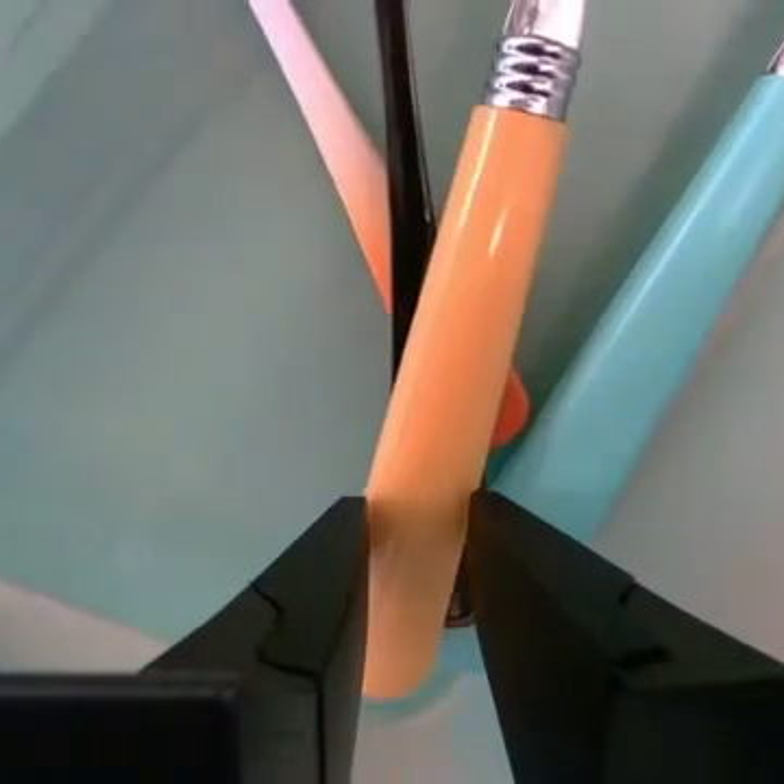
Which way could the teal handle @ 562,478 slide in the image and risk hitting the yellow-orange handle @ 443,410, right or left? Left
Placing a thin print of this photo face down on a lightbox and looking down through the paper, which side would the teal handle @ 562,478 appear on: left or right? Left
